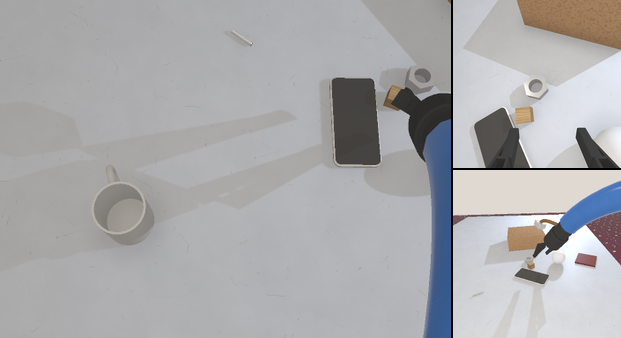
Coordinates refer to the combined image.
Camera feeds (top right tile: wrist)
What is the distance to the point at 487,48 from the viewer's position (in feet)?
0.821

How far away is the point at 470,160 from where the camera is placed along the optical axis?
0.178 metres

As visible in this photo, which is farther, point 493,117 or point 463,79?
point 463,79

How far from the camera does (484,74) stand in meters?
0.228

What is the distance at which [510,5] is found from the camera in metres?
0.285

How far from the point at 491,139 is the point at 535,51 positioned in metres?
0.186

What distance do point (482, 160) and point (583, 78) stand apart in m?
0.228

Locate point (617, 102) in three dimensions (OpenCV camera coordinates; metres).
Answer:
(0.132, 0.030, 0.169)

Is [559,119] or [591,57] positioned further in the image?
[591,57]

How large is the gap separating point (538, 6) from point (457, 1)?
0.322 m

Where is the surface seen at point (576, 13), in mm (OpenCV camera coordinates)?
(66, -117, 171)

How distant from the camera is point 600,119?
16.5 cm

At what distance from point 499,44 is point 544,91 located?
0.166m

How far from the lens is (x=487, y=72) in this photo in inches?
9.01

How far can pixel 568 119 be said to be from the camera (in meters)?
0.173

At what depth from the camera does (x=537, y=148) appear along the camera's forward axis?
0.167m

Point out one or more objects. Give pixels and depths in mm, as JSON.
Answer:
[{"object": "phone", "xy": [496, 136], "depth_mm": 175}, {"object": "cube", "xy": [524, 115], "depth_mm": 163}, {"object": "nut", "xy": [533, 81], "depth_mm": 191}]
